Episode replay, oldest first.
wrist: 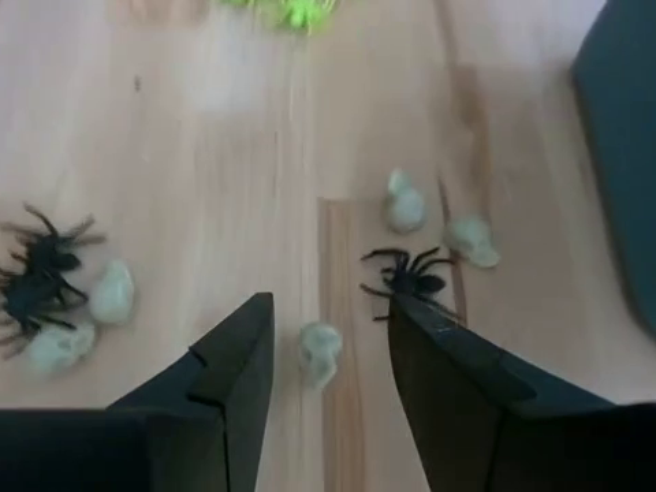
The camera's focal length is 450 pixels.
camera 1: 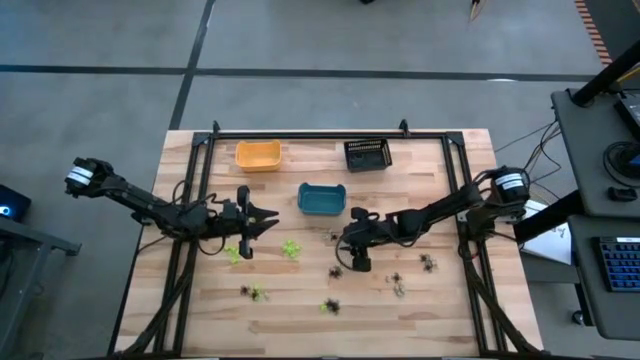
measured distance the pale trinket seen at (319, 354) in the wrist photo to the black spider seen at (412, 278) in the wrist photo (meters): 0.038
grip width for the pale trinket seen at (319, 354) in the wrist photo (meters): 0.011
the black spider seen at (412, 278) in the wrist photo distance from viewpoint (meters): 0.141
